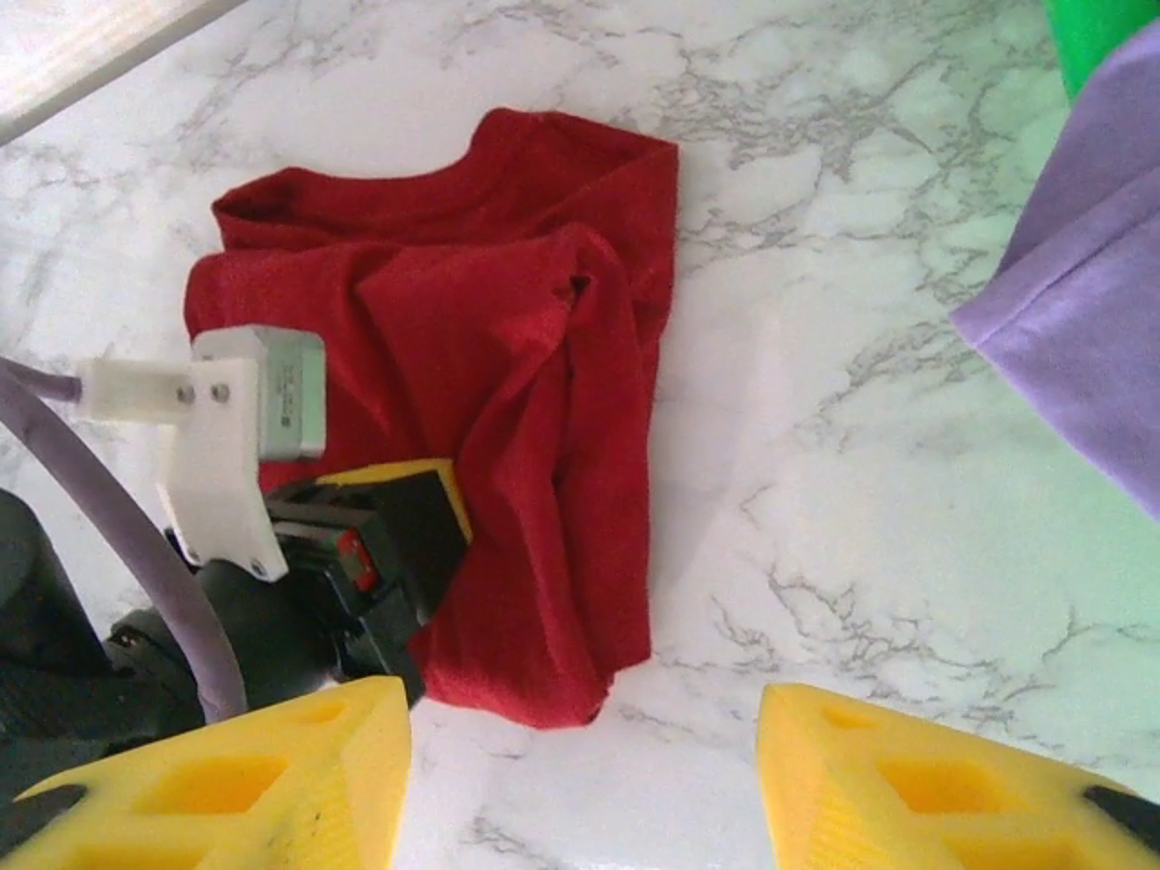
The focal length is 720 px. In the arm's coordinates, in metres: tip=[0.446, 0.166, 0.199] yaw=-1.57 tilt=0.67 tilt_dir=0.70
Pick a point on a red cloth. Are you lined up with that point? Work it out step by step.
Red cloth: at (484, 298)
Spot straight below the gripper: (818, 572)
Error right in the image ≈ -0.118 m
Error up in the image ≈ 0.105 m
Image right, in the arm's axes = (cos(yaw), sin(yaw)) = (cos(-1.57), sin(-1.57)) = (0.001, -1.000)
Image up, in the arm's axes = (-sin(yaw), cos(yaw)) = (1.000, 0.001)
Move = error right * image right + error up * image up = -0.118 * (0.001, -1.000) + 0.105 * (1.000, 0.001) = (0.105, 0.118) m
Target = tip + move = (0.446, 0.166) + (0.105, 0.118) = (0.551, 0.284) m
Distance to move = sqrt(0.105^2 + 0.118^2) = 0.158 m
Lined up (within 0.02 m)? 0.158 >= 0.02, so no
